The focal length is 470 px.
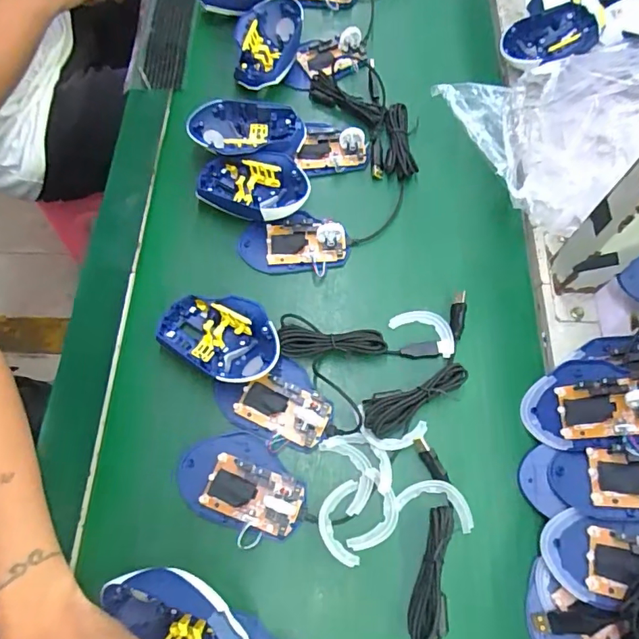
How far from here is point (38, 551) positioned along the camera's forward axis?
1.143ft

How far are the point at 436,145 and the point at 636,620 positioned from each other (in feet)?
1.479

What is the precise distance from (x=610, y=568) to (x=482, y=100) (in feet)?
1.412

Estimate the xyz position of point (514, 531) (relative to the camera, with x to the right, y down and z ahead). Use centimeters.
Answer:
(19.6, 21.3, 47.6)

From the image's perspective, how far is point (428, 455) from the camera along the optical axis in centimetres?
40.0

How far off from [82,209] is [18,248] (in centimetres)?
54.5

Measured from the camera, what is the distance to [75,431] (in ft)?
1.386

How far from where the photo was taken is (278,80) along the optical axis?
1.778 ft

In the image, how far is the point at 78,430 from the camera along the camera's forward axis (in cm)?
42.4

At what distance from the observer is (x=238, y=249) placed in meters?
0.488

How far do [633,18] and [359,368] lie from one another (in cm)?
52.8

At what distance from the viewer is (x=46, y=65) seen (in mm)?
691

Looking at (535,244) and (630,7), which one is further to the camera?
(630,7)

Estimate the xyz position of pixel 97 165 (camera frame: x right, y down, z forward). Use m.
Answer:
(-0.363, -0.252, 0.774)

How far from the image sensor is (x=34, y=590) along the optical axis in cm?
33.5

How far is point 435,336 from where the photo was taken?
44.9cm

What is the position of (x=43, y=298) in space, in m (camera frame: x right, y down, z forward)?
(-0.734, -0.055, 1.259)

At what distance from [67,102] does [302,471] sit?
0.646m

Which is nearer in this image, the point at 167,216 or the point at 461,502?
the point at 461,502

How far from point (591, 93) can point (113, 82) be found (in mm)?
665

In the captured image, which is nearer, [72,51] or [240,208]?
[240,208]

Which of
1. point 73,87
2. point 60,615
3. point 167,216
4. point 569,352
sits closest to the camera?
point 60,615

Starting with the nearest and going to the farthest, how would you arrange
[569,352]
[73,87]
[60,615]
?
[60,615] < [569,352] < [73,87]
